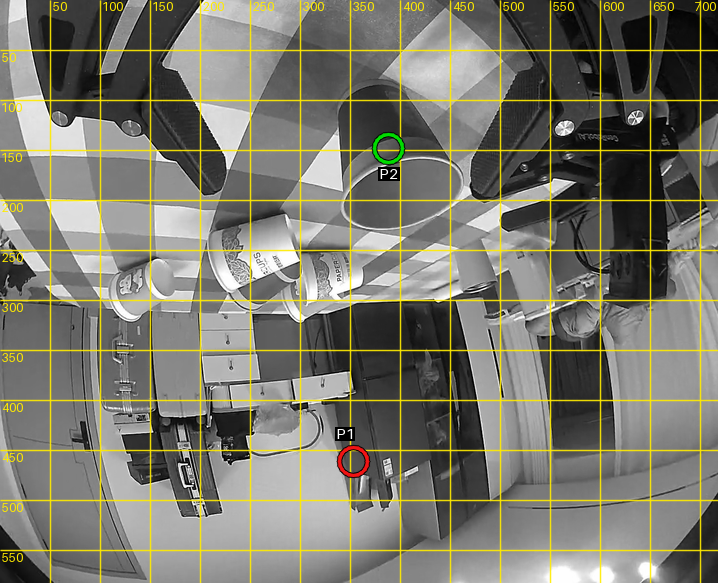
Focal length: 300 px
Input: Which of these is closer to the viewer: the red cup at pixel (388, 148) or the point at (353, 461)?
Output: red cup at pixel (388, 148)
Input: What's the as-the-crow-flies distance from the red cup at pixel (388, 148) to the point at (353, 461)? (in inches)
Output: 110.7
